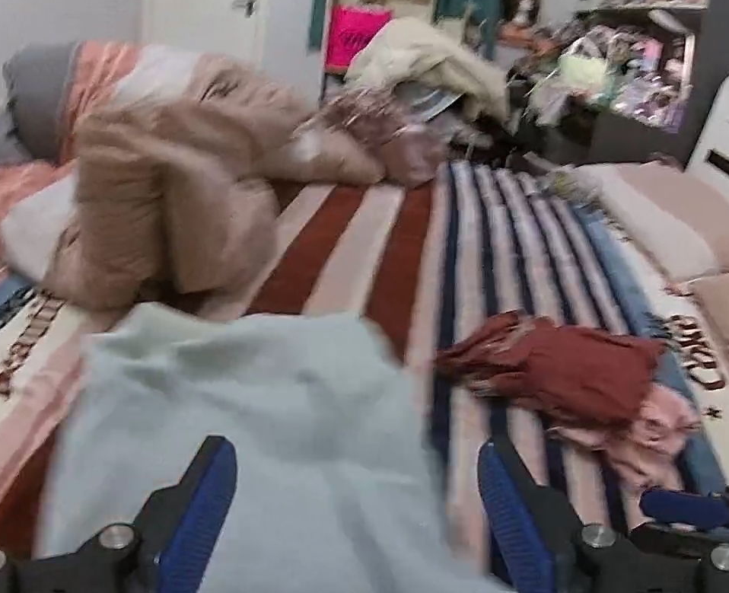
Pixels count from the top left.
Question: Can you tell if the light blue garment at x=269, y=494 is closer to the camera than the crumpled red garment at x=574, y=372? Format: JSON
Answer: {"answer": true}

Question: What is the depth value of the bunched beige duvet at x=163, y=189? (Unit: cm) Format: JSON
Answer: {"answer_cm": 47.8}

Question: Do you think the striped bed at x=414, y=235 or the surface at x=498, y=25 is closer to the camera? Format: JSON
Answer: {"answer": "striped bed at x=414, y=235"}

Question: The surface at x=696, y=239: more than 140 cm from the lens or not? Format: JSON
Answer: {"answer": false}

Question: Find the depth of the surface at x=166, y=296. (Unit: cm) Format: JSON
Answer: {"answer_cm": 60.1}

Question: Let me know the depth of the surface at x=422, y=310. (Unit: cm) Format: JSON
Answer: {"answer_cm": 69.3}

